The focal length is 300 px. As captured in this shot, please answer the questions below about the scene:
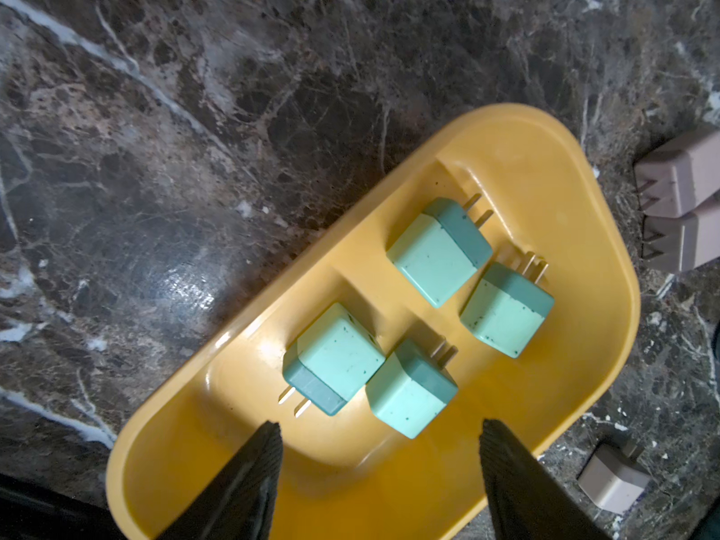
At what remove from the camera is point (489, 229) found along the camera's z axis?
0.19m

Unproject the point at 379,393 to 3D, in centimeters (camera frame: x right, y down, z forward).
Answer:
(1.3, 7.1, 18.5)

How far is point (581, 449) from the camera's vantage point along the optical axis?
0.27 metres

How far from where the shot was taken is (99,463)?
19.0cm

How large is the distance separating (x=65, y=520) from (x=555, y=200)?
32.4cm

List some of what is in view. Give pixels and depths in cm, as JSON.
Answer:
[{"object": "yellow storage box", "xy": [560, 224], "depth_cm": 15.8}]

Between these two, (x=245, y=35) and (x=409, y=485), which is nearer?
(x=245, y=35)

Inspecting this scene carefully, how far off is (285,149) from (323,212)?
3.6 cm

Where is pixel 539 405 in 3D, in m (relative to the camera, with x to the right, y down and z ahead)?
(0.106, 0.074, 0.172)

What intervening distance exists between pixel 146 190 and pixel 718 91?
1.243 ft

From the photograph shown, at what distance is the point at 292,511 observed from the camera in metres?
0.20

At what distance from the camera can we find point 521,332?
18.5 centimetres

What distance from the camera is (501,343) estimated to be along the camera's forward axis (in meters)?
0.19

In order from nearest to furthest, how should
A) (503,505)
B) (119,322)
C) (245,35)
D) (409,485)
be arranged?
(503,505)
(245,35)
(119,322)
(409,485)

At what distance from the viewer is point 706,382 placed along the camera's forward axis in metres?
0.28

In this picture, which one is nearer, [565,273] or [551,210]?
[551,210]

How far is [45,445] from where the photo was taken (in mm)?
181

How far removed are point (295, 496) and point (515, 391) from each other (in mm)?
158
